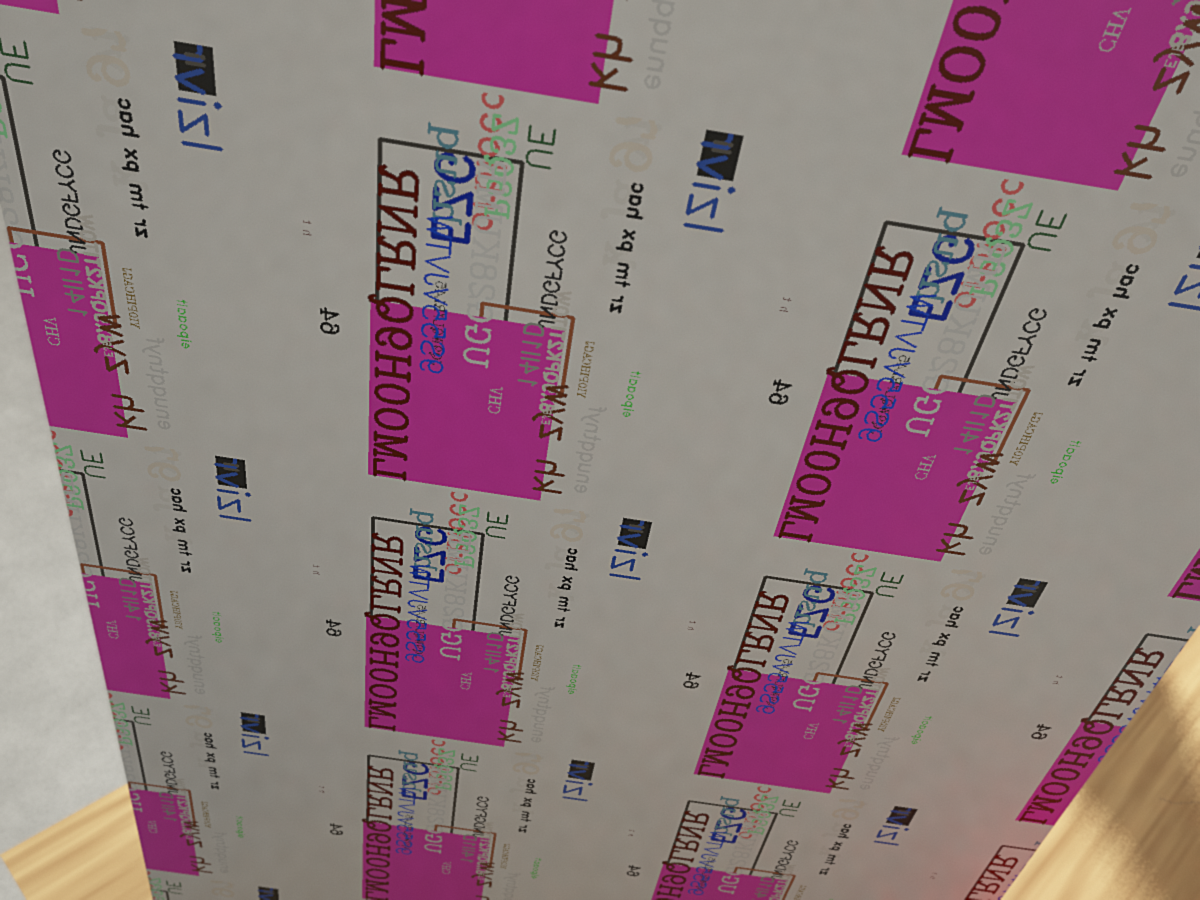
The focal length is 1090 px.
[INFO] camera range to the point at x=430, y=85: 13 centimetres
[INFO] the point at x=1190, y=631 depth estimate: 18 centimetres
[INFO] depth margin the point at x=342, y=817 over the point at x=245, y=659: 3 centimetres
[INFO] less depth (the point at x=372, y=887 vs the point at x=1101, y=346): the point at x=1101, y=346
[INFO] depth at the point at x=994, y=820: 22 centimetres
